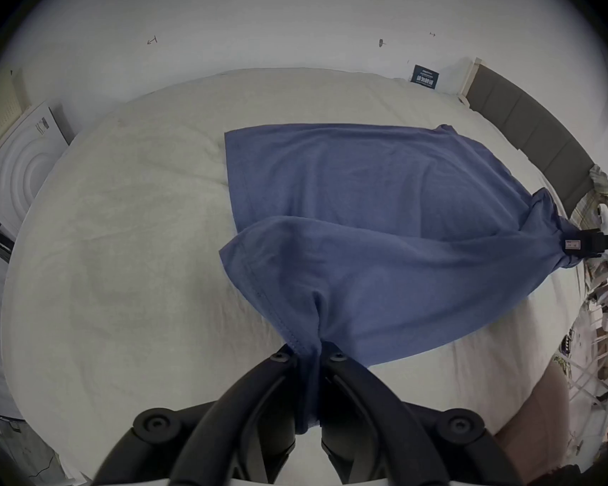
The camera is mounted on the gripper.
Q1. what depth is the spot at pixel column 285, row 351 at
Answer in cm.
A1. The spot at pixel column 285, row 351 has a depth from the camera of 9.2 centimeters.

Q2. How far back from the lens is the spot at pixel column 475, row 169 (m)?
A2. The camera sees the spot at pixel column 475, row 169 at a depth of 0.298 meters.

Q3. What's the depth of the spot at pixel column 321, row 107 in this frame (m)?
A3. The spot at pixel column 321, row 107 lies at roughly 0.369 meters from the camera.

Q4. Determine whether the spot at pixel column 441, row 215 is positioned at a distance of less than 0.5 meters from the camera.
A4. yes

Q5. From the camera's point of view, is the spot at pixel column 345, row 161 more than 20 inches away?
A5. no

